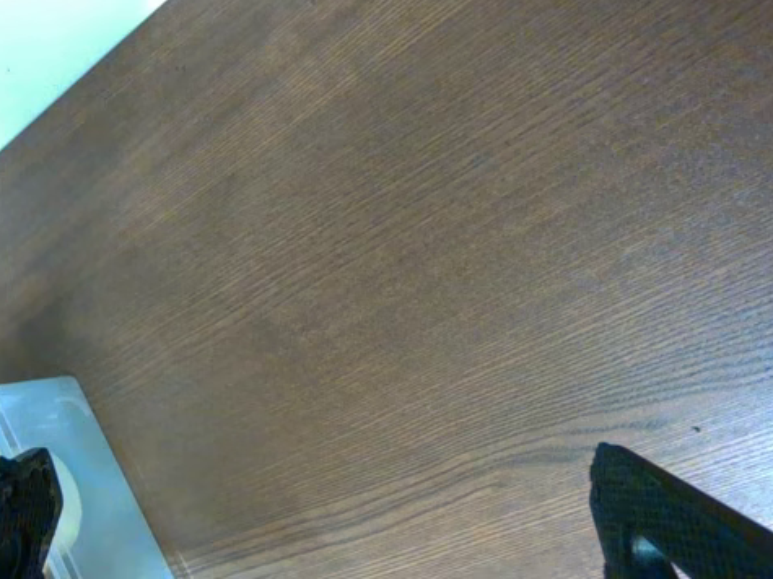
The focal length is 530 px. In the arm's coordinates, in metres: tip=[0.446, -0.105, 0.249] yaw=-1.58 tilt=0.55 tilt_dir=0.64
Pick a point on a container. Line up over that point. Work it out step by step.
Container: at (8, 418)
Where the gripper would land: (455, 339)
Offset right in the image ≈ -0.291 m
Offset up in the image ≈ -0.059 m
Image right, in the arm's axes = (cos(yaw), sin(yaw)) = (cos(-1.58), sin(-1.58)) = (-0.009, -1.000)
Image up, in the arm's axes = (-sin(yaw), cos(yaw)) = (1.000, -0.009)
Move = offset right · image right + offset up · image up = -0.291 · (-0.009, -1.000) + (-0.059) · (1.000, -0.009) = (-0.056, 0.292) m
New position = tip + move = (0.446, -0.105) + (-0.056, 0.292) = (0.390, 0.187) m
Length of the move = √((-0.056)² + 0.292²) = 0.297 m
Lined up to begin with (within 0.02 m)? 0.297 ≥ 0.02, so no
